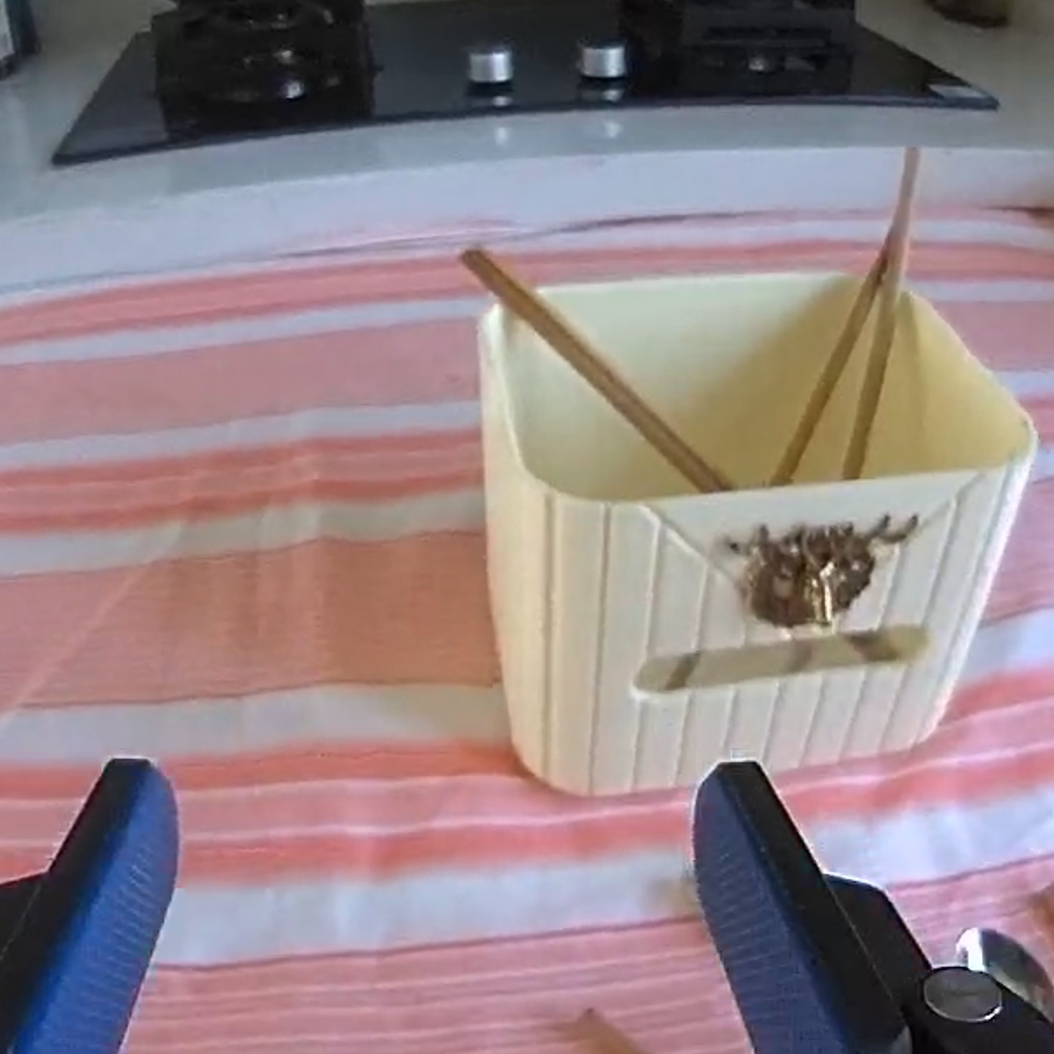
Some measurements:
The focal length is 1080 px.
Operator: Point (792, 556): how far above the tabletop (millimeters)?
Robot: 99 millimetres.
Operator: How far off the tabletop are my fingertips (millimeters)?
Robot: 184 millimetres.
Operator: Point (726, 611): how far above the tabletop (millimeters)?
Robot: 80 millimetres.
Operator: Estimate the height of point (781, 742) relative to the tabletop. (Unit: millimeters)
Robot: 17 millimetres.
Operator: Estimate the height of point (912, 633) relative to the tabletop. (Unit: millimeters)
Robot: 61 millimetres.
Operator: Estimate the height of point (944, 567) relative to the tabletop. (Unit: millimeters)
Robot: 87 millimetres.
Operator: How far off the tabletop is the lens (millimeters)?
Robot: 292 millimetres.
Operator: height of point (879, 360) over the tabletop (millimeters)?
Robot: 103 millimetres.
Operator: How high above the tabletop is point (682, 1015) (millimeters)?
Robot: 0 millimetres.
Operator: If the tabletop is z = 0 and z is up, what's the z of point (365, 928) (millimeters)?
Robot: 0 millimetres.
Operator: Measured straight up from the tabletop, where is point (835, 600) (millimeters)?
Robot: 81 millimetres.
